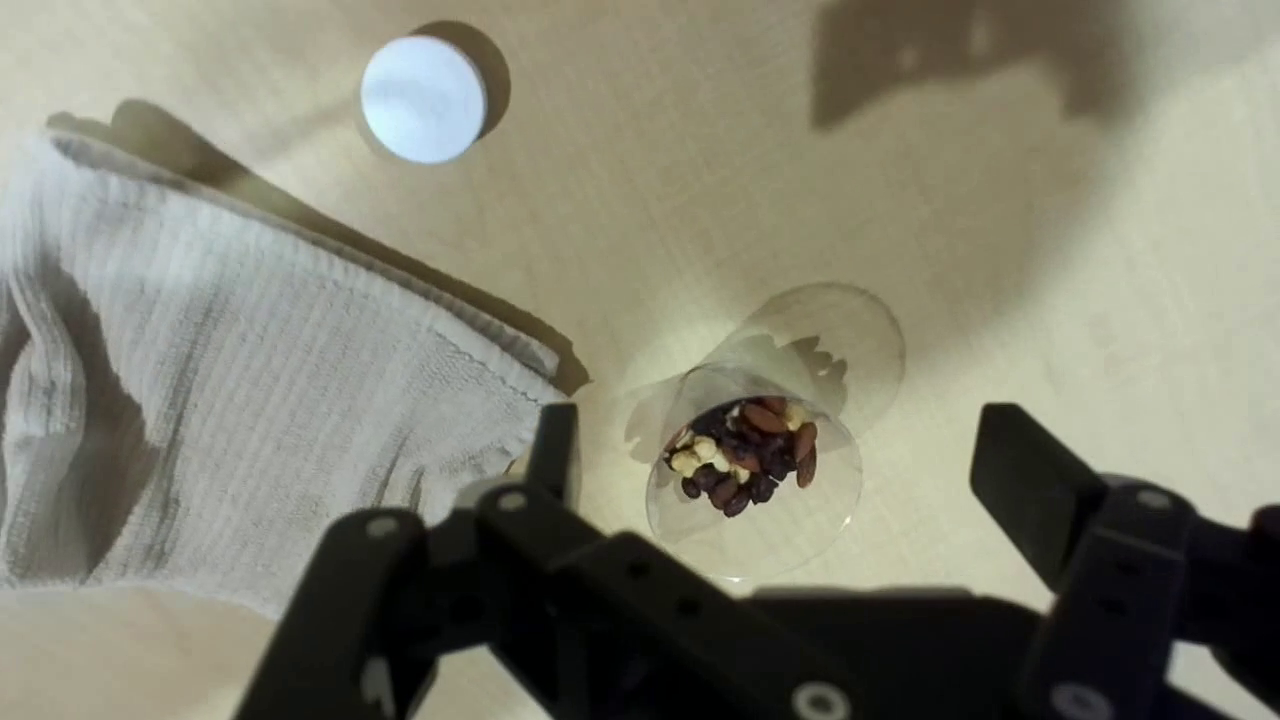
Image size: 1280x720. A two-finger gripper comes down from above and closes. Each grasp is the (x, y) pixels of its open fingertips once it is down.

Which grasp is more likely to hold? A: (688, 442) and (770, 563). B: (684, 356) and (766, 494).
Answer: B

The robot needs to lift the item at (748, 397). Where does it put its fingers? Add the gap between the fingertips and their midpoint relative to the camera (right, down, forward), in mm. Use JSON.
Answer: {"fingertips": [[687, 358], [785, 485]], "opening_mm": 87, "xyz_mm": [44, 29, 344]}

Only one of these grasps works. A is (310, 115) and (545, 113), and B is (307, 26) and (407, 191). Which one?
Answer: A

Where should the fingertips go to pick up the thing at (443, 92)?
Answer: [[380, 12], [471, 178]]

